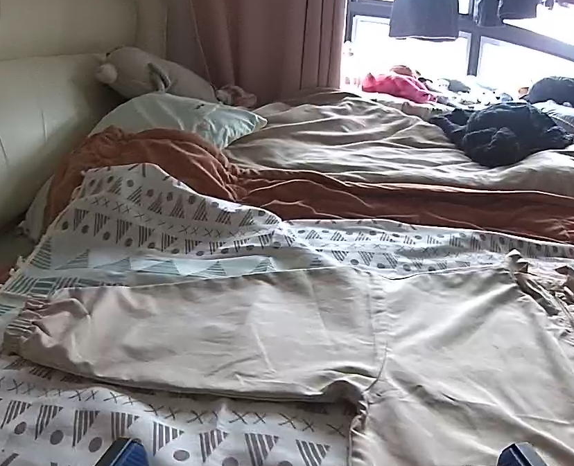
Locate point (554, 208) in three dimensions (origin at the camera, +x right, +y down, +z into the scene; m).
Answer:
(0.681, -0.096, 0.953)

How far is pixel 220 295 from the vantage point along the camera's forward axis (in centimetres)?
58.8

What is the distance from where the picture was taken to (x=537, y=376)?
16.89 inches

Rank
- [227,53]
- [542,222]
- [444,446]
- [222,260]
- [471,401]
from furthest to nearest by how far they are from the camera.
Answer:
[227,53]
[542,222]
[222,260]
[471,401]
[444,446]

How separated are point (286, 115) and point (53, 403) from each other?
106.8 centimetres

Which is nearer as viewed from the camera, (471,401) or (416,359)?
(471,401)

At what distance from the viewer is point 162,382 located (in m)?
0.414

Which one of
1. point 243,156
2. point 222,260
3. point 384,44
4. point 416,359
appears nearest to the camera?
point 416,359

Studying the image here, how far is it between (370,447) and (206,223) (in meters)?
0.533

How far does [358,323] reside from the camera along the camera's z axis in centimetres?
53.2

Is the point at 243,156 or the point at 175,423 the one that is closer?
the point at 175,423

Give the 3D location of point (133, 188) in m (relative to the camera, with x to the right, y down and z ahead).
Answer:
(-0.286, -0.092, 0.767)

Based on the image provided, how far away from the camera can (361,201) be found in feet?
2.975

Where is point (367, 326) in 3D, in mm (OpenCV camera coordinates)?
(102, 117, 522)

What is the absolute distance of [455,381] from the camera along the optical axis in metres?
0.427

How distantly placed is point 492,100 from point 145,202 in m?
1.796

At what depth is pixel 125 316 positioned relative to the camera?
1.740 ft

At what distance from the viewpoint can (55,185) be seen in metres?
0.828

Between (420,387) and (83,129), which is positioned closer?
(420,387)

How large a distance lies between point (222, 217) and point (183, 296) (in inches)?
9.12

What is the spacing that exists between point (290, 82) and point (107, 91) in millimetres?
679

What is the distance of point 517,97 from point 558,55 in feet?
1.800

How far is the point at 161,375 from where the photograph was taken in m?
0.427
